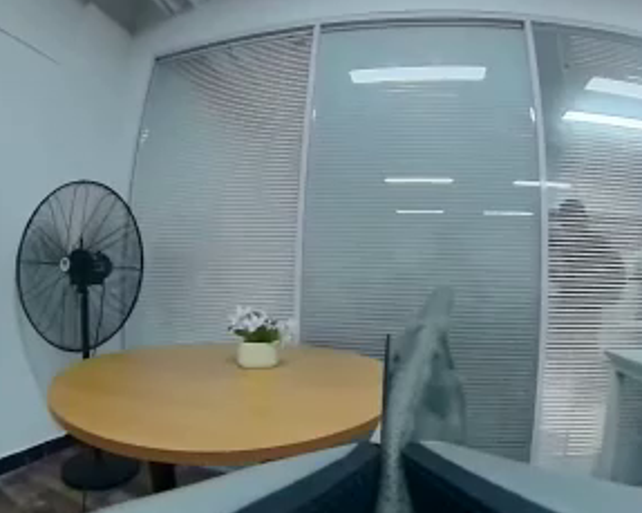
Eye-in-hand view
Query: Need depth of point (171, 357) from the camera.
Result: 1.13 m
Query: Determine the additional camera distance of point (126, 5) over point (370, 113).
Result: 0.39 m
Query: How far off is point (576, 122) from whoever took this picture?
Result: 1.26 m
